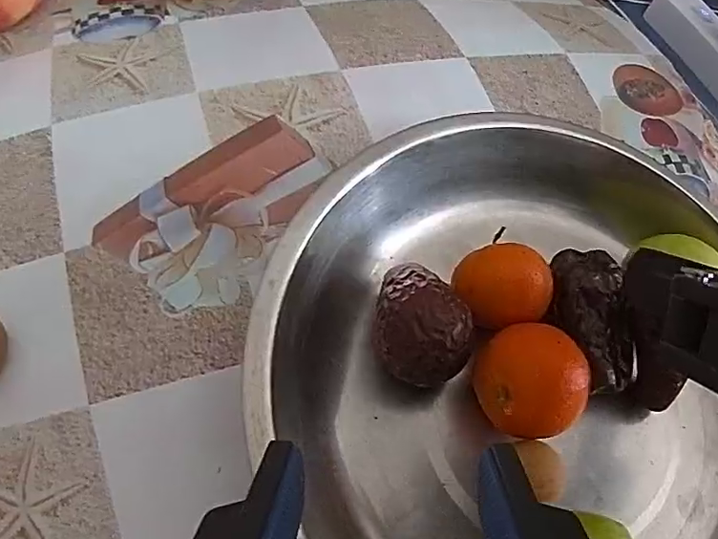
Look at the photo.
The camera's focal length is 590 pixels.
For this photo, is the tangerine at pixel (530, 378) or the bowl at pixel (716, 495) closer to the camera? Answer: Looks like the tangerine.
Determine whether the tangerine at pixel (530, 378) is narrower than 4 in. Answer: yes
